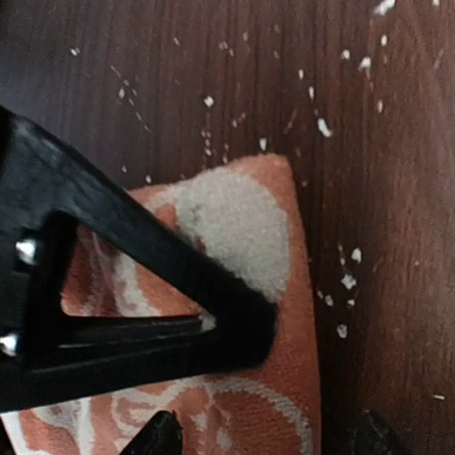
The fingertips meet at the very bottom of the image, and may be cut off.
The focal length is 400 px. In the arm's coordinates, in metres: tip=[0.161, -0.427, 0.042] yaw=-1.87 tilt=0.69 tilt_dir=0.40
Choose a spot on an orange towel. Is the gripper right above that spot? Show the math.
Orange towel: at (249, 422)
Going straight down, the gripper lands at: (266, 433)
Offset right in the image: about -0.003 m
Offset up in the image: about 0.003 m
Image right, in the arm's axes = (cos(yaw), sin(yaw)) = (cos(-1.87), sin(-1.87)) = (-0.295, -0.956)
Image up, in the arm's axes = (-sin(yaw), cos(yaw)) = (0.956, -0.295)
Move = offset right * image right + offset up * image up = -0.003 * (-0.295, -0.956) + 0.003 * (0.956, -0.295) = (0.004, 0.002) m
New position = tip + move = (0.161, -0.427) + (0.004, 0.002) = (0.165, -0.425) m
Distance to move = sqrt(0.004^2 + 0.002^2) = 0.004 m
Lined up (within 0.02 m)? 0.004 < 0.02, so yes
